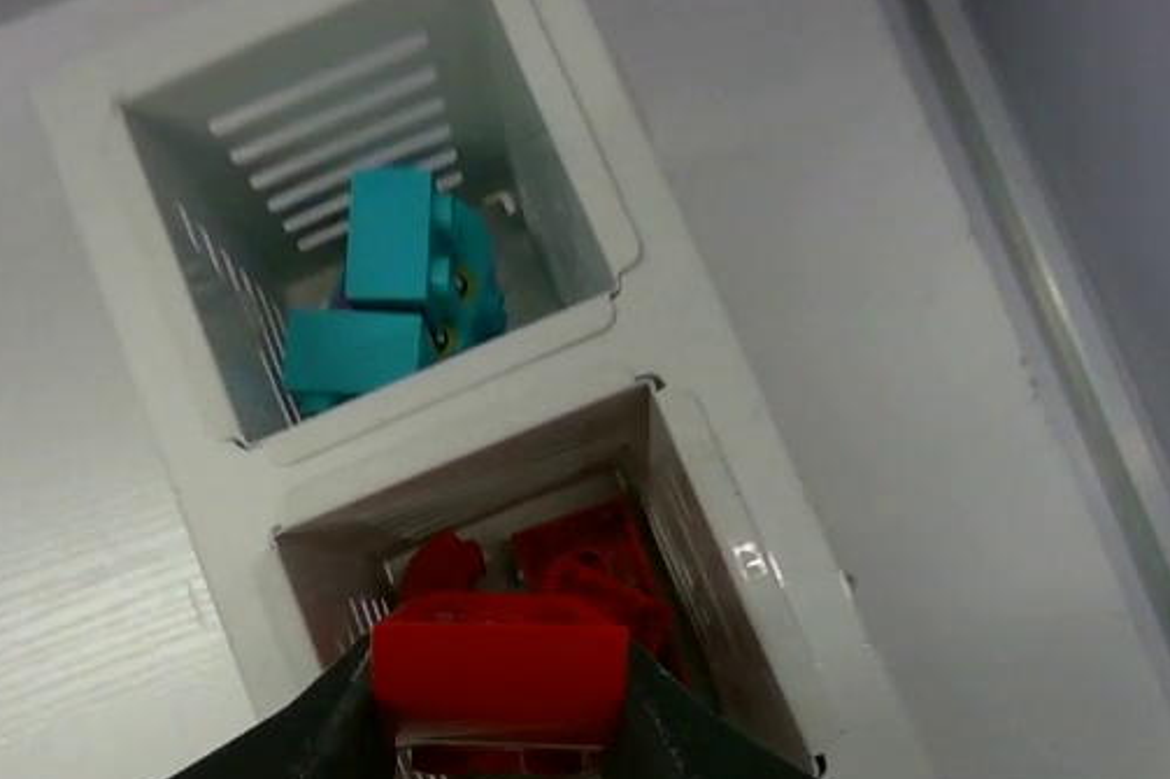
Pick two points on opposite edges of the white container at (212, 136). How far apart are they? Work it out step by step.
Real span ≈ 10.4 cm
Edges: (202, 563), (729, 328)
Span in the image = √((729 - 202)² + (563 - 328)²) = 577 px
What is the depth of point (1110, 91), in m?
0.286
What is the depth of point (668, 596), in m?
0.243
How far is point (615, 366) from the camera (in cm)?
16.3
